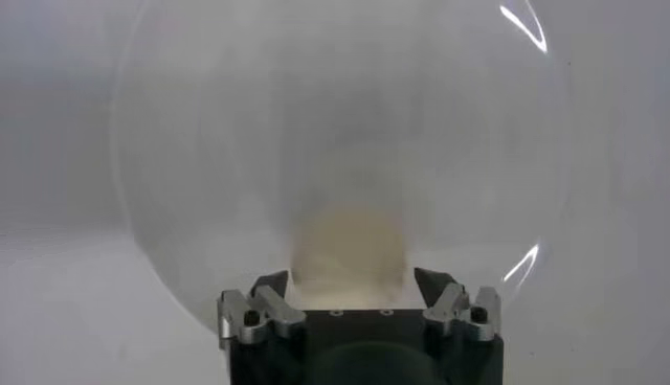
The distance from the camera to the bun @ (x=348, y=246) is 24.4 cm.
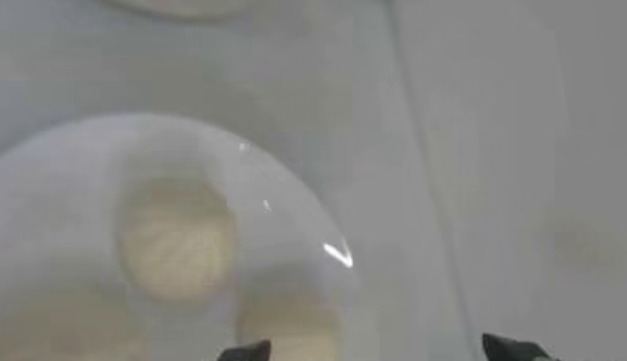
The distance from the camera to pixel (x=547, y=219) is 50.6 cm.
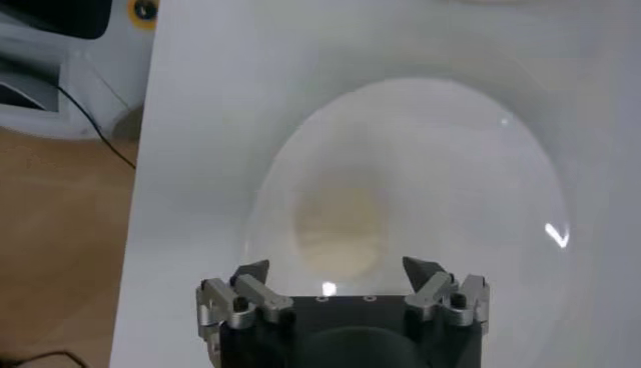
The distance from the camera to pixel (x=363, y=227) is 30.0 cm.
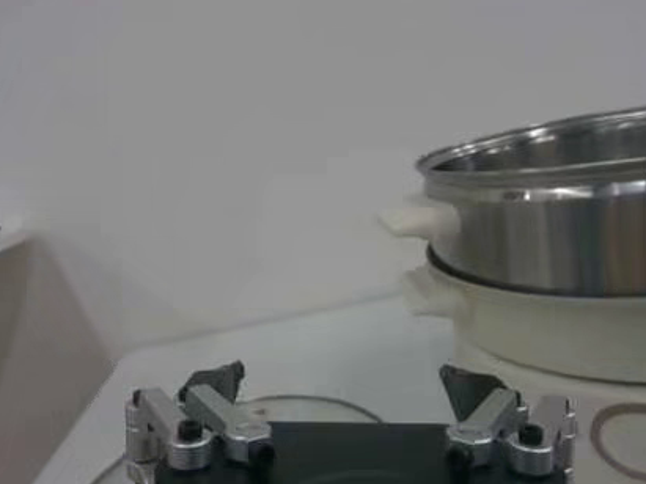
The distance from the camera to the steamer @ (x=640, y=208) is 25.5 cm.
